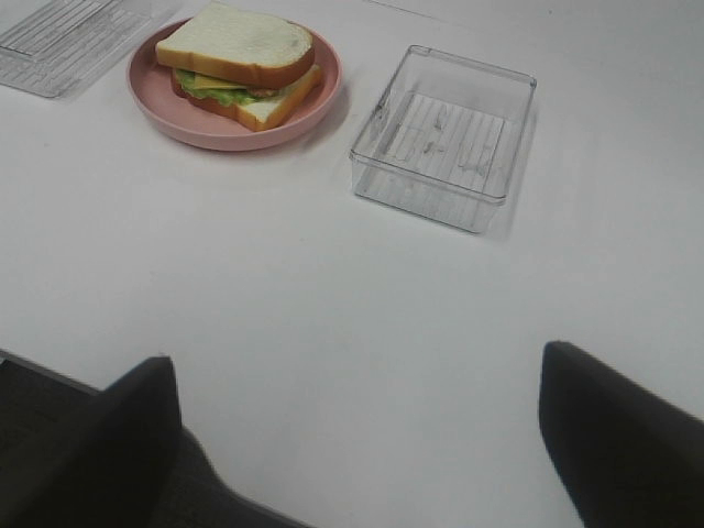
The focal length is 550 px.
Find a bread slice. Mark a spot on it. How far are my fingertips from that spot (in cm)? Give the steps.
Where the fingertips would meet: at (353, 387), depth ≈ 12.0 cm
Bread slice: at (250, 48), depth ≈ 51.7 cm
Forward = object depth − fingertip depth = 51.7 − 12.0 = 39.7 cm
Right of the fingertips ≈ -9.6 cm
Down from the fingertips ≈ -21.4 cm
Total distance = √(forward² + right² + down²) = √(39.7² + (-9.6)² + (-21.4)²) = 46.1 cm
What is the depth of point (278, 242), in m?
0.446
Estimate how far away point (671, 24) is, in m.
0.723
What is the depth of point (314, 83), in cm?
56.6
